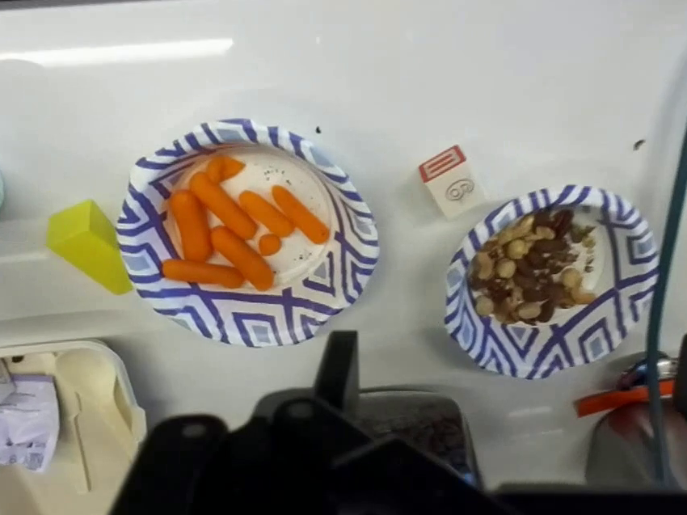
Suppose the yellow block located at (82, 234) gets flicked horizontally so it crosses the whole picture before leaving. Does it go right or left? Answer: right
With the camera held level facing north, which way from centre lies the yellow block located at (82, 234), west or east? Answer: west
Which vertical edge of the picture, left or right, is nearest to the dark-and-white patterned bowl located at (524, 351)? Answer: right
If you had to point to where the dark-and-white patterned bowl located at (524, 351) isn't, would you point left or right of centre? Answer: left
